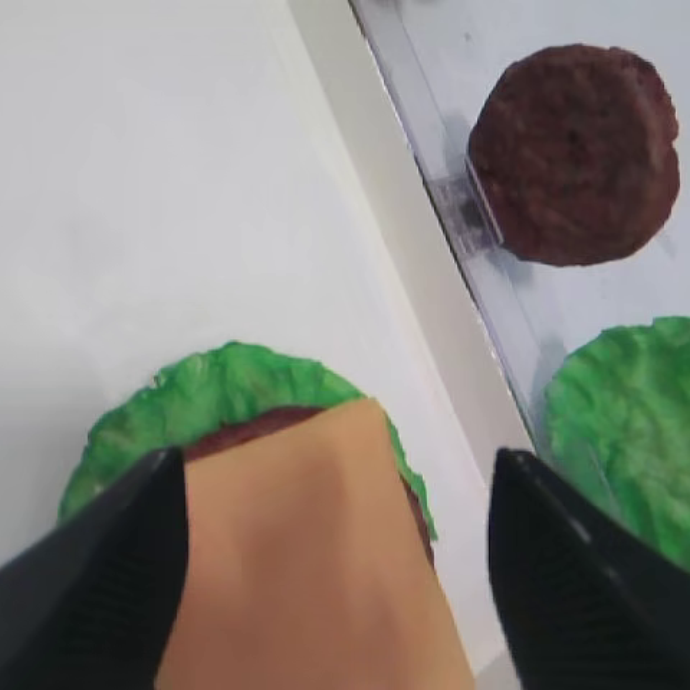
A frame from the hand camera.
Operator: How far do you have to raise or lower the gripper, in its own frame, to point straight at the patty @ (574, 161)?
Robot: up 2.4 centimeters
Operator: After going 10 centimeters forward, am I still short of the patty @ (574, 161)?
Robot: yes
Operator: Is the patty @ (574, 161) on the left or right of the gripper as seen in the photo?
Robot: right
